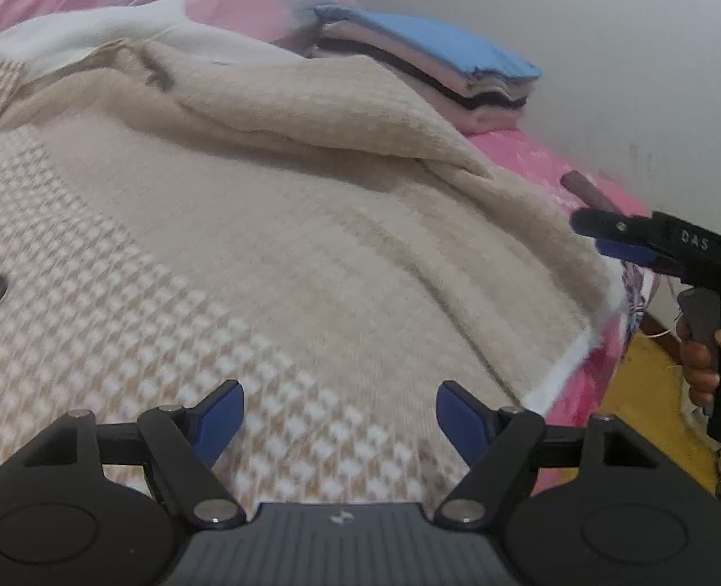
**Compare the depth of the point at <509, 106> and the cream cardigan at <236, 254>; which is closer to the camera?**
the cream cardigan at <236, 254>

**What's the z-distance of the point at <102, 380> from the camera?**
16cm

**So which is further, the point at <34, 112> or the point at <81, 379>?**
the point at <34, 112>

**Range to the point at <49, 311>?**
18cm

